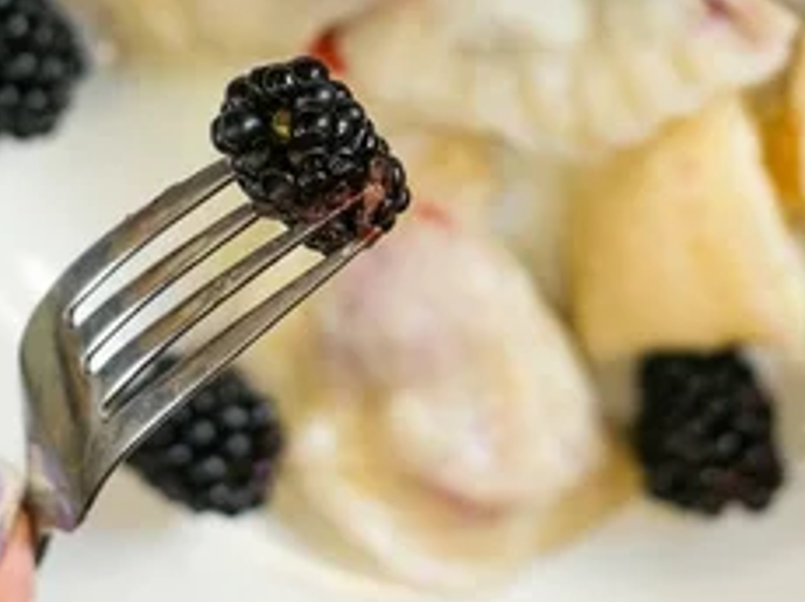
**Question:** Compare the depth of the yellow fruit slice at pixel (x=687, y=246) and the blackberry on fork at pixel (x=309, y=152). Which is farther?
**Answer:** yellow fruit slice

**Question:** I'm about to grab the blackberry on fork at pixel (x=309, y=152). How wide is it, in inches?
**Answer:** 0.6

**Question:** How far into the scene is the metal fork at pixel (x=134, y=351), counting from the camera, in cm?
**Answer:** 38.7

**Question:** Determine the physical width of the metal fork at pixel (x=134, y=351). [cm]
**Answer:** 2.1

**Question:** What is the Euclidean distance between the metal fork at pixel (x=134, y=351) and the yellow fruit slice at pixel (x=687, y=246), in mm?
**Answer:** 123

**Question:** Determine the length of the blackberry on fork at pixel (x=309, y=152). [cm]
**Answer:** 2.4

